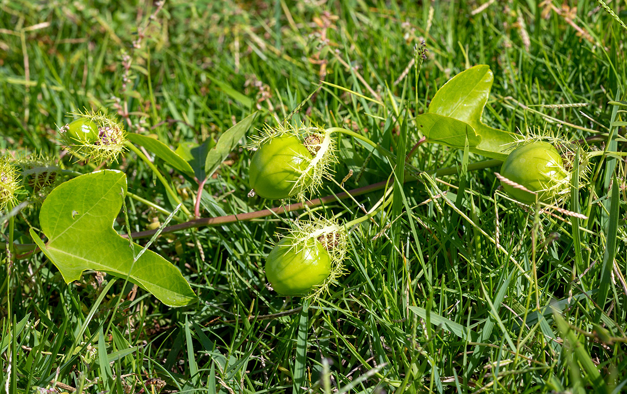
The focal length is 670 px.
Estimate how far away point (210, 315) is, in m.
0.278
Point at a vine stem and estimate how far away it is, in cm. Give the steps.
Position in the image: (282, 208)
Edge pixels: (0, 245), (500, 162)
Apparent span = √((500 − 0)² + (245 − 162)²) = 507 px
Real span ≈ 21.5 cm
Distance from the camera = focal length × real span ÷ apparent span = 670 × 21.5 ÷ 507 = 28.4 cm
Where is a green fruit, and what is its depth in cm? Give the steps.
Position in the image: (534, 172)
Edge pixels: (503, 187), (561, 158)
Apparent span = √((561 − 503)² + (187 − 158)²) = 65 px
Real span ≈ 2.3 cm
Distance from the camera = focal length × real span ÷ apparent span = 670 × 2.3 ÷ 65 = 23.7 cm
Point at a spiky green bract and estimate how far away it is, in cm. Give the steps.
Position in the image: (314, 146)
Edge pixels: (266, 125), (330, 177)
Apparent span = √((330 − 266)² + (177 − 125)²) = 82 px
Real span ≈ 3.1 cm
Distance from the camera = focal length × real span ÷ apparent span = 670 × 3.1 ÷ 82 = 25.3 cm
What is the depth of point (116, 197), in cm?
25.8
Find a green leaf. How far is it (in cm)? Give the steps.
Position in the image: (99, 240)
Edge pixels: (50, 194), (188, 304)
Apparent span = √((188 − 50)² + (304 − 194)²) = 176 px
Real span ≈ 6.8 cm
Distance from the camera = focal length × real span ÷ apparent span = 670 × 6.8 ÷ 176 = 25.9 cm
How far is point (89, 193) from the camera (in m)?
0.258
